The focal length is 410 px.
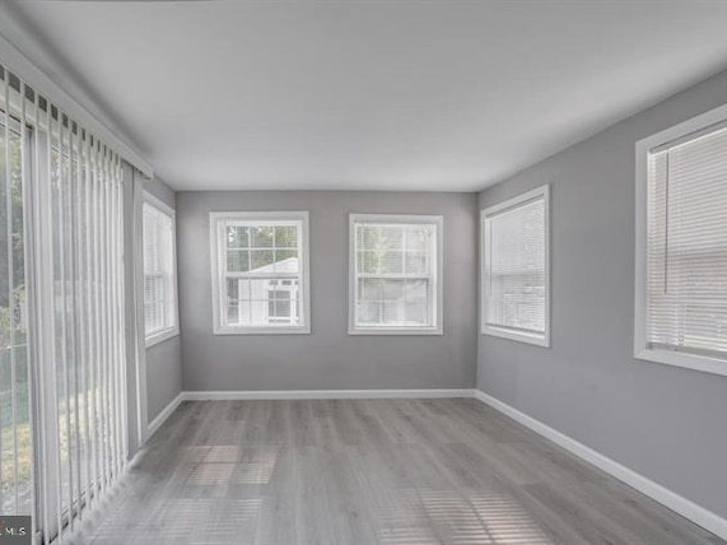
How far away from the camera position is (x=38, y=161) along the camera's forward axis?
197 centimetres

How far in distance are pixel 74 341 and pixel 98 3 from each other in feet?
5.57

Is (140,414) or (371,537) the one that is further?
(140,414)

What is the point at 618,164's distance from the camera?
115 inches

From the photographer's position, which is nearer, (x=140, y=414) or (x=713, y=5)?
(x=713, y=5)

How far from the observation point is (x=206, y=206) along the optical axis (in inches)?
183

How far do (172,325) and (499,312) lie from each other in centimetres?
362

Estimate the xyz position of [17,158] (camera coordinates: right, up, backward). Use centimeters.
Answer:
(-163, 54, -186)

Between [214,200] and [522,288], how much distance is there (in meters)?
3.52

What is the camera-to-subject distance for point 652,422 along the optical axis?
8.64 ft

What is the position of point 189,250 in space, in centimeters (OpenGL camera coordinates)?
(-202, 26, -464)

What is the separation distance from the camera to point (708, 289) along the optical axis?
2.35 meters

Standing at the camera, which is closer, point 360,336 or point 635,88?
point 635,88

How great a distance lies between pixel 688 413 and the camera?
242 cm

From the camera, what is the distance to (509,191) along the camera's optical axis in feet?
14.1

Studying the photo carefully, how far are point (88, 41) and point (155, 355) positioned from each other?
2.88 m

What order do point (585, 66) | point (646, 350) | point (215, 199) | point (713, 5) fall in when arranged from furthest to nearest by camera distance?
point (215, 199), point (646, 350), point (585, 66), point (713, 5)

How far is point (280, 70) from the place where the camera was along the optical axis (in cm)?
207

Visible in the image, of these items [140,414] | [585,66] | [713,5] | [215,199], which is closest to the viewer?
[713,5]

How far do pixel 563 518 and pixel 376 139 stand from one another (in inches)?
109

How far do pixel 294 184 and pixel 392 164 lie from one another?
123 cm

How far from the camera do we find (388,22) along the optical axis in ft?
5.61

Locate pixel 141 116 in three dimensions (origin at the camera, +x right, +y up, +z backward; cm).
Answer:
(-143, 100, -257)
